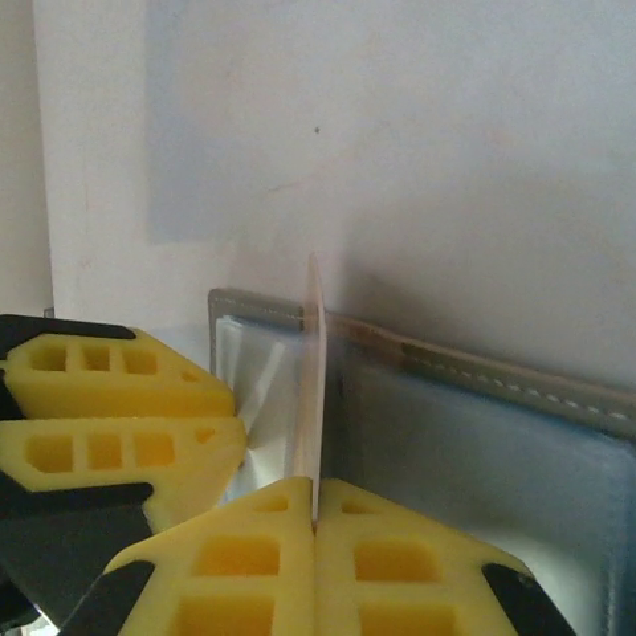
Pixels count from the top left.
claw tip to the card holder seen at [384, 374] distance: 31 mm
